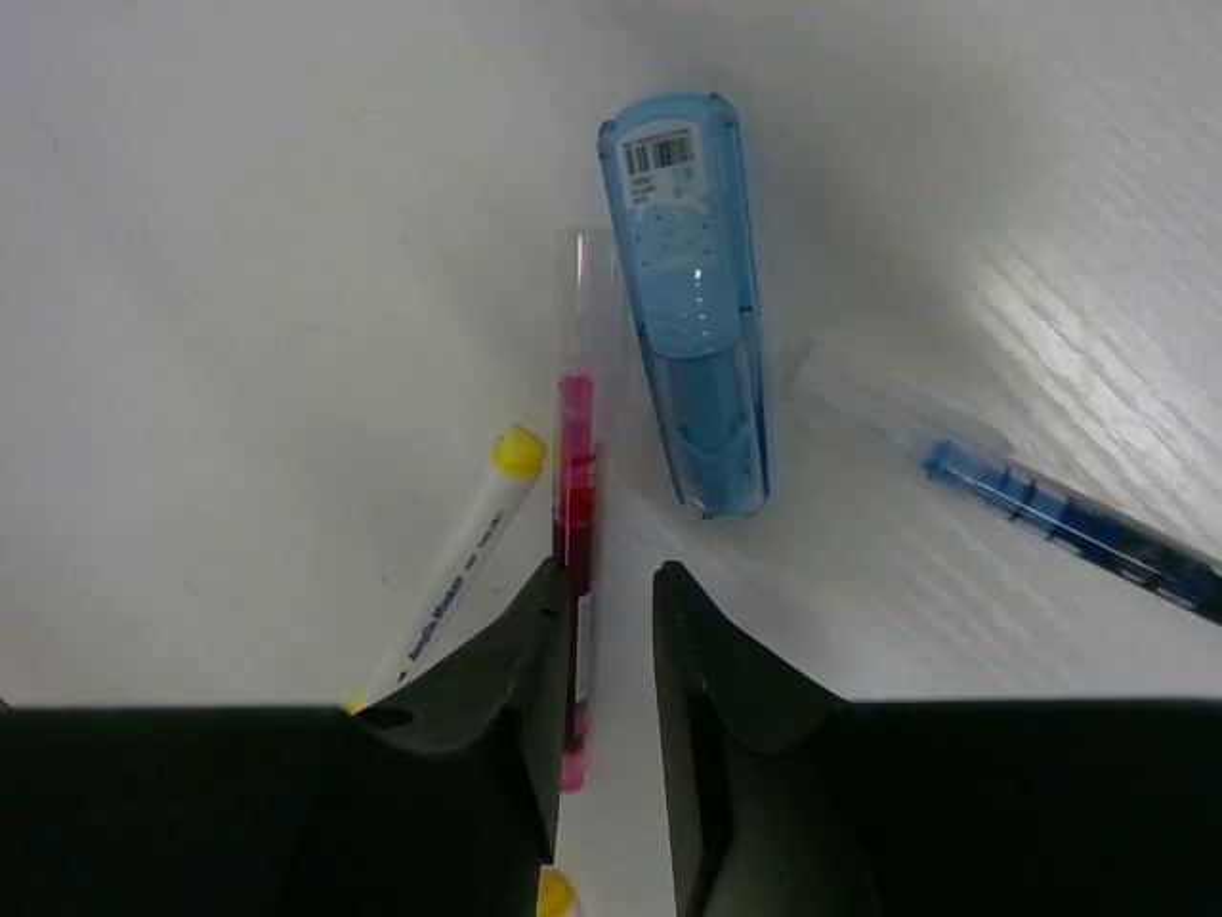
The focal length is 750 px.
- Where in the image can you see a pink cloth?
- I'd need a view that shows the pink cloth, and this one doesn't.
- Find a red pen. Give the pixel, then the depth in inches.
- (573, 459), 7 inches
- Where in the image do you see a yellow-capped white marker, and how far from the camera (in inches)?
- (459, 564), 8 inches
